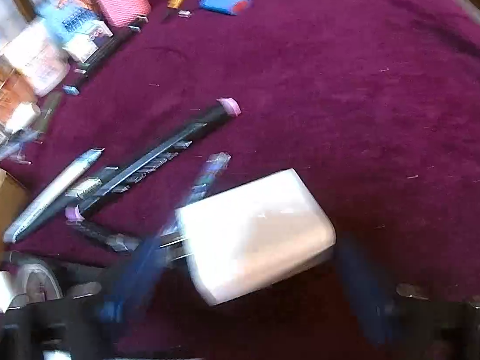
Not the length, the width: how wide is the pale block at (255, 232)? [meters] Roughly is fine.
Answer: ~0.06 meters
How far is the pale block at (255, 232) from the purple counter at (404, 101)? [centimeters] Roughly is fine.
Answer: ~14 centimeters
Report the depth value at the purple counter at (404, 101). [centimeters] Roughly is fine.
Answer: ~17 centimeters
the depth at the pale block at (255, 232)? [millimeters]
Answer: ~112 millimeters
